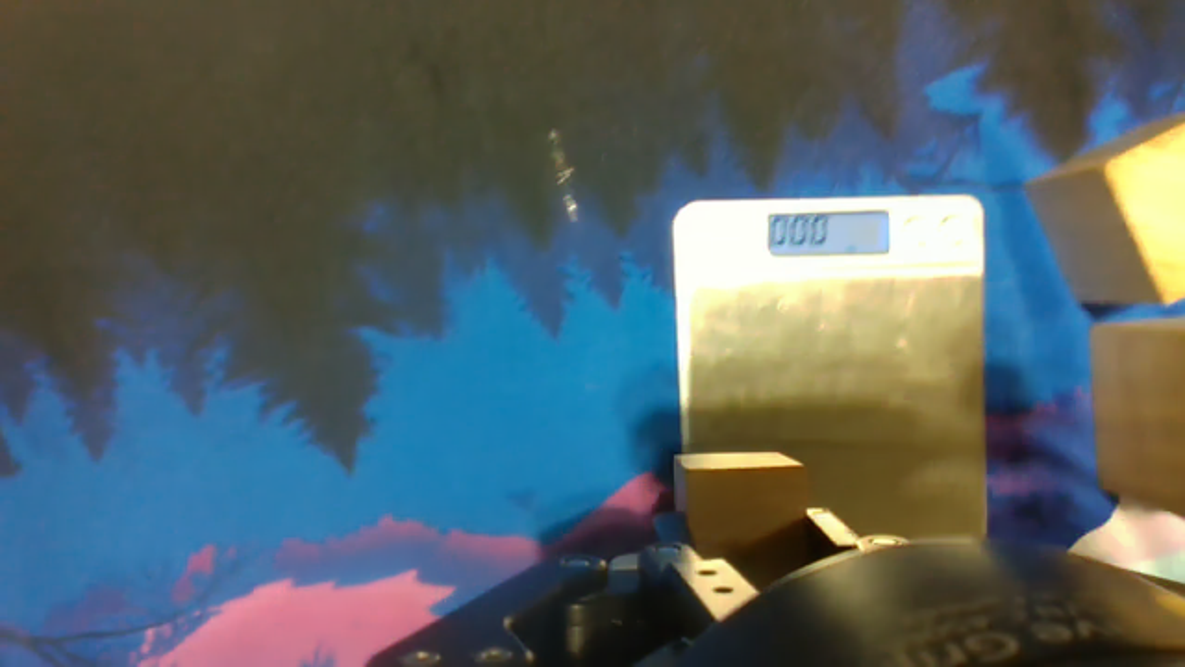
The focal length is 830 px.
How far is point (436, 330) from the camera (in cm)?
30.1
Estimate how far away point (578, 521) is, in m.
0.305
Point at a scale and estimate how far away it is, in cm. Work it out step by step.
Location: (828, 286)
Edges: (680, 370), (982, 366)
Apparent span = sqrt((982 - 680)**2 + (370 - 366)**2) = 302 px
Physical span ~ 10.5 cm
Depth = focal length * physical span / apparent span = 830 * 10.5 / 302 = 28.9 cm
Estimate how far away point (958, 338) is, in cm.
29.2
